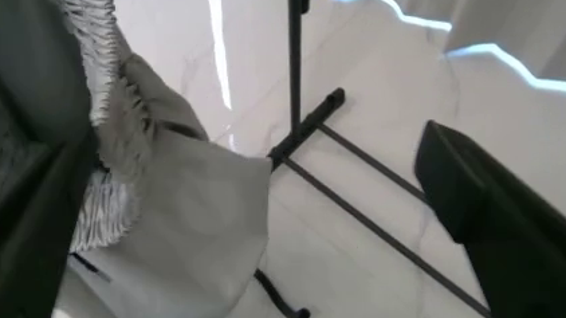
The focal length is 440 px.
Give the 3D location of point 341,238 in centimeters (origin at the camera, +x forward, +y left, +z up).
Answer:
(107.9, -13.6, -19.0)

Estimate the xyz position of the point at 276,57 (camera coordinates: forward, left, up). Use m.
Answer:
(1.354, 0.023, 0.318)

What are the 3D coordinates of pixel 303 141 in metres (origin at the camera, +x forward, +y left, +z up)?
(1.207, -0.052, 0.049)

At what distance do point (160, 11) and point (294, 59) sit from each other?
2.536ft

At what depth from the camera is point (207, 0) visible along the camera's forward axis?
148.2cm

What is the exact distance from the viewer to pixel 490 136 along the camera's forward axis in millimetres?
1208

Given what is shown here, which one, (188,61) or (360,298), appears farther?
(188,61)

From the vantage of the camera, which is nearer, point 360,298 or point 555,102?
point 360,298

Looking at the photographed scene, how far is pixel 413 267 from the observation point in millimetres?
1044

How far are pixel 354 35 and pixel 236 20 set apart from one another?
0.387 metres

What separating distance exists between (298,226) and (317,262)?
99 mm

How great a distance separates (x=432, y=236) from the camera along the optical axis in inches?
42.33

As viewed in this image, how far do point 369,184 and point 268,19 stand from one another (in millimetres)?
655

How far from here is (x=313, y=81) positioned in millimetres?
1309

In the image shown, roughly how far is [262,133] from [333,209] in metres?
0.291

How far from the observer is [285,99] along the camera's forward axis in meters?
1.275

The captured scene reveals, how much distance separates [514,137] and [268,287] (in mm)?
747

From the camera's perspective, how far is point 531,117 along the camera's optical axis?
1.232 meters

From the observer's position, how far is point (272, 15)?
1436mm

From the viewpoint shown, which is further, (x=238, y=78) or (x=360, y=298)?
(x=238, y=78)

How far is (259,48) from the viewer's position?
4.498 feet
